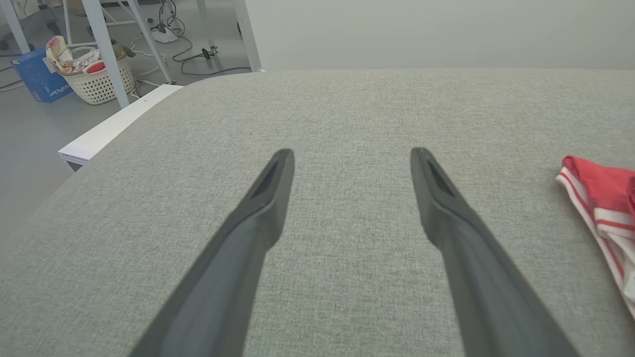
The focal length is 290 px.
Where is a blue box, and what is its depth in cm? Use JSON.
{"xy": [46, 83], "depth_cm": 123.5}
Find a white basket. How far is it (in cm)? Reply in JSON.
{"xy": [92, 85], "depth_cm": 116.4}
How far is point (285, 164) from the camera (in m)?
0.093
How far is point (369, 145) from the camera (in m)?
0.268
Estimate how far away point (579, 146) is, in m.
0.245
